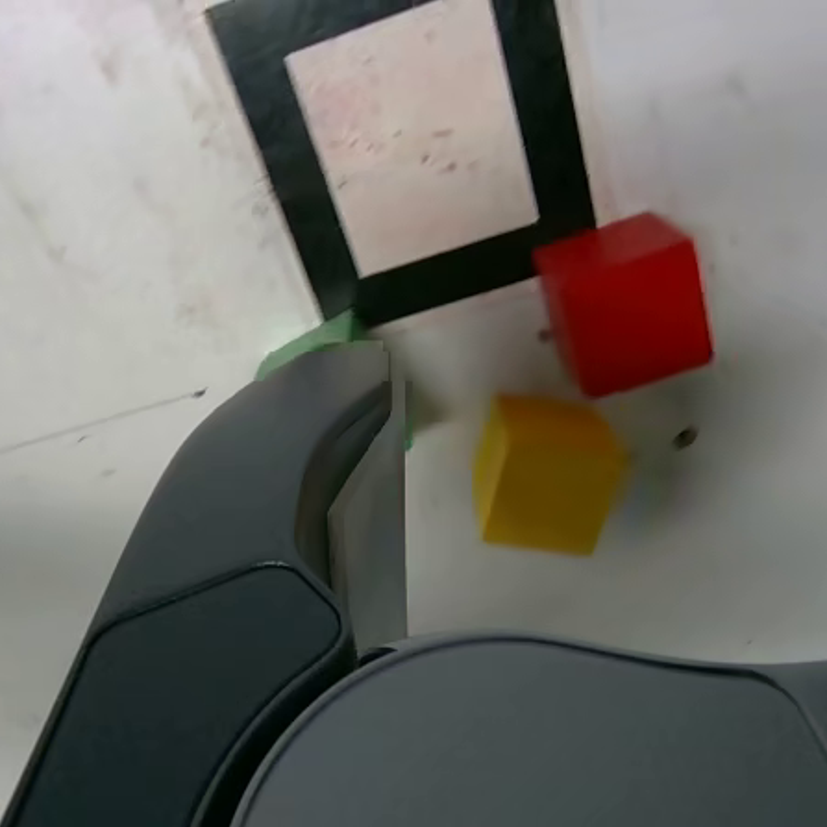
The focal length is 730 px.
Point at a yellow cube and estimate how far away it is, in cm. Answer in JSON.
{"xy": [548, 474], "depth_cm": 23.3}
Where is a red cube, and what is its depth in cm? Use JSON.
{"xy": [624, 304], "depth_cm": 20.5}
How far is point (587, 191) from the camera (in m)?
0.229
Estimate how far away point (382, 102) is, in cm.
21.9
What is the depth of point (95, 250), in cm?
24.4
